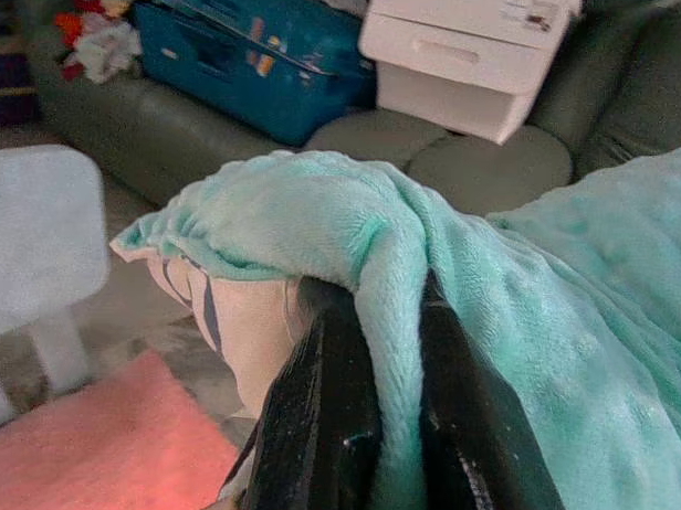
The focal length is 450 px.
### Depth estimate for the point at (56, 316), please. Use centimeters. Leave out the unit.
57.1

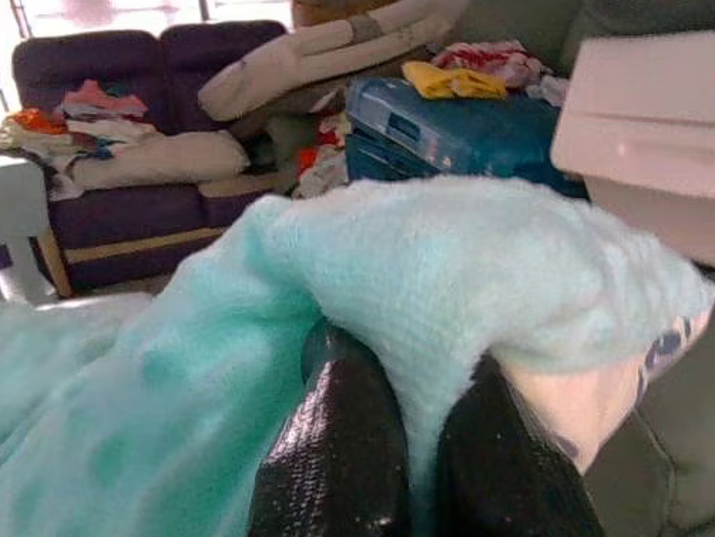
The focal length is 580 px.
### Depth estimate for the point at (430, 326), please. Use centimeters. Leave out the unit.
6.8

